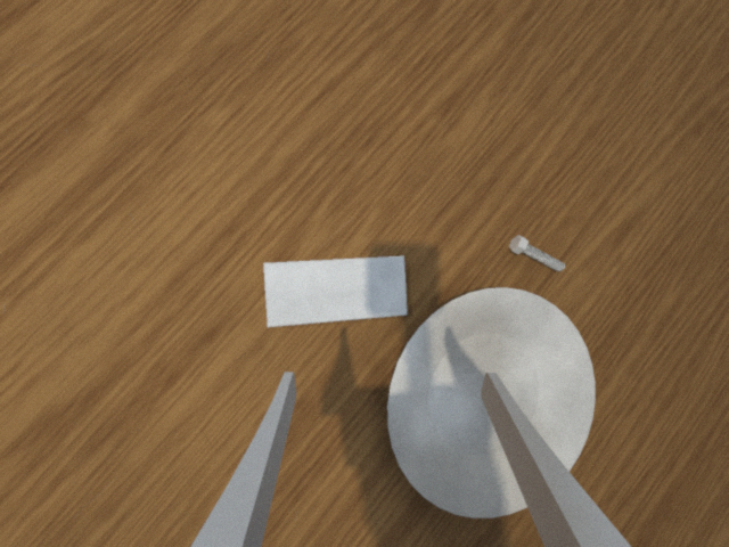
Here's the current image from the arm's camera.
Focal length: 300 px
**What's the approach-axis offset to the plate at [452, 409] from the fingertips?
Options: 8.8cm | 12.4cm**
8.8cm

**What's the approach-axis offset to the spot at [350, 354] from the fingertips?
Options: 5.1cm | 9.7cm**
9.7cm

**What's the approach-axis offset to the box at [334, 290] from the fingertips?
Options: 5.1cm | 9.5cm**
9.5cm

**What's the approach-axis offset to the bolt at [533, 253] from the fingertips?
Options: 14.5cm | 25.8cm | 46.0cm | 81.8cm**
14.5cm

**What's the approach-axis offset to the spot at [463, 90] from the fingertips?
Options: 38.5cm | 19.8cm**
19.8cm

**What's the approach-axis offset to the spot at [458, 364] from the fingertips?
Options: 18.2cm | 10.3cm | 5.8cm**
10.3cm

